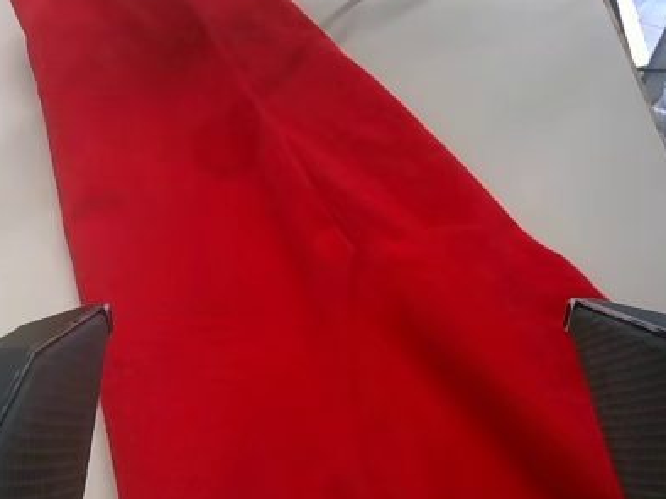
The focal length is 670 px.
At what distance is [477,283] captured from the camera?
218 mm

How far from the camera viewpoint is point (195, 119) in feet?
0.898

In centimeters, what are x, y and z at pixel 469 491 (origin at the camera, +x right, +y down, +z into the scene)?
(3.5, 6.3, 17.4)

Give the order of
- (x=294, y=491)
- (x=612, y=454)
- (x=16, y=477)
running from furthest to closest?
(x=294, y=491)
(x=612, y=454)
(x=16, y=477)

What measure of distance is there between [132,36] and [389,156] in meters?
0.138

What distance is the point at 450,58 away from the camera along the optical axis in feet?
1.050

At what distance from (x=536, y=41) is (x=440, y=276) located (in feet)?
0.560

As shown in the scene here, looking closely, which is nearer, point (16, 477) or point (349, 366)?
point (16, 477)

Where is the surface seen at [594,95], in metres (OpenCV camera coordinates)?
(0.113, -0.067, 0.303)

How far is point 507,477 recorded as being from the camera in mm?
177

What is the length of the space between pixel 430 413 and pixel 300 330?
0.153 feet

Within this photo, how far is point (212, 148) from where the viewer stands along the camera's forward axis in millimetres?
263

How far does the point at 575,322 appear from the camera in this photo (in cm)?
10.3

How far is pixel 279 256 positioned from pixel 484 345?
0.073 metres

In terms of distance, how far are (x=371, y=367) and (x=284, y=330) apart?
1.15 inches

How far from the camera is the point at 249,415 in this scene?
18.5cm

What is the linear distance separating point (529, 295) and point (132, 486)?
133mm

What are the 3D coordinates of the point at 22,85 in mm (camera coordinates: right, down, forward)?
(-145, -77, 299)

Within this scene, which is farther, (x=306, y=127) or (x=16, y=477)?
(x=306, y=127)

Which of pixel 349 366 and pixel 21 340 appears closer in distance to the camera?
pixel 21 340

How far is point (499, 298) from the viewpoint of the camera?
214mm

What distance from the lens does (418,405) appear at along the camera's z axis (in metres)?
0.191

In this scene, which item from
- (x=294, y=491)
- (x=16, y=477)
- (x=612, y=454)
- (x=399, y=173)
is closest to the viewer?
(x=16, y=477)
